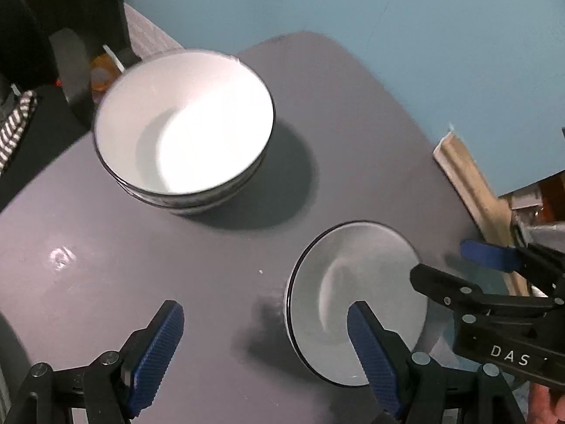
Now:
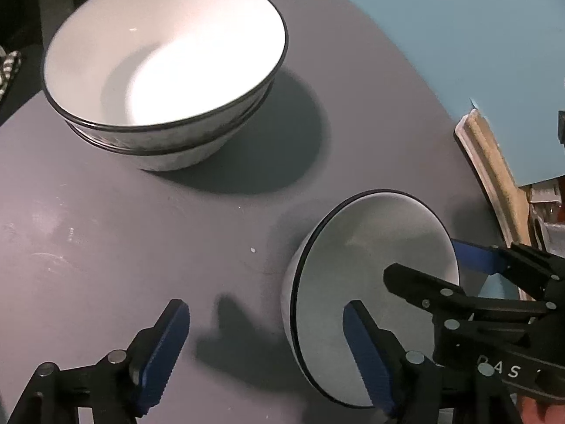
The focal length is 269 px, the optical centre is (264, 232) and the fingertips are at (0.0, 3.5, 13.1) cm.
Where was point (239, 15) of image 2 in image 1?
[237, 87]
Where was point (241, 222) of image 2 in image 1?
[250, 251]
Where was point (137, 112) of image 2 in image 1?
[165, 169]
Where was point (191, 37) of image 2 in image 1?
[201, 103]
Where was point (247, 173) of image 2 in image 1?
[254, 212]
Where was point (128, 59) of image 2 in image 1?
[153, 123]
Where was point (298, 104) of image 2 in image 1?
[291, 150]
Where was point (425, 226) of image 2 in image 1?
[395, 246]
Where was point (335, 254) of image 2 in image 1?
[325, 272]
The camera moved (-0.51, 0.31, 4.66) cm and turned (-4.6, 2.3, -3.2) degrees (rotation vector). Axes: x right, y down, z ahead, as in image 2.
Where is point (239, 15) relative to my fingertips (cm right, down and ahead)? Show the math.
Match in image 1: (237, 87)
Lens distortion: too large to triangulate
Depth by eye ≈ 11.1 cm
Right of the camera ≈ -1.4 cm
Down from the camera ≈ -11.8 cm
Offset = (right, down, depth) - fingertips = (-1.4, -11.8, 11.1) - (0.0, 3.5, 13.1) = (-1.4, -15.3, -2.0) cm
Between the fingers? no
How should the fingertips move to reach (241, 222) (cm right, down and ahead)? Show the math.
Match in image 1: (250, 251)
Lens distortion: small
With the camera's turn undone = (250, 251) rotated by (4.6, -2.3, 3.2) degrees = (239, 228)
Parallax in y = 228 - 222 = 6 px, too small to triangulate
Depth by eye ≈ 15.7 cm
Right of the camera = (x - centre x) * depth / focal length = (241 - 264) * 15.7 / 269 = -1.3 cm
Down from the camera = (y - centre y) * depth / focal length = (222 - 232) * 15.7 / 269 = -0.6 cm
Offset = (right, down, depth) - fingertips = (-1.3, -0.6, 15.7) - (0.0, 3.5, 13.1) = (-1.3, -4.1, 2.6) cm
Between the fingers? no
